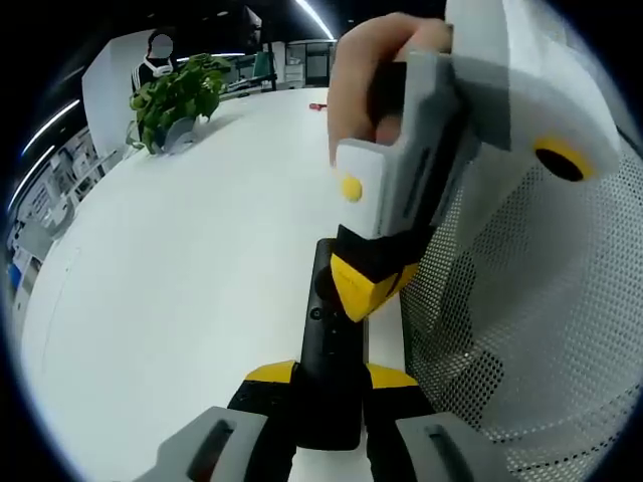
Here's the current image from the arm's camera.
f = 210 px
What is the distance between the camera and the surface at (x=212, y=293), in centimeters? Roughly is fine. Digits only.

16

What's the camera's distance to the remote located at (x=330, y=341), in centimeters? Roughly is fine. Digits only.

12

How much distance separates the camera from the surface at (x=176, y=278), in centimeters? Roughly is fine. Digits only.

17

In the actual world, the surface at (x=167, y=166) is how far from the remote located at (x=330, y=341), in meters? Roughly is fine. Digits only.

0.52

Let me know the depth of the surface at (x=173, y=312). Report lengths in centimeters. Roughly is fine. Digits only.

14

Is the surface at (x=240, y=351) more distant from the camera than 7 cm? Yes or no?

Yes

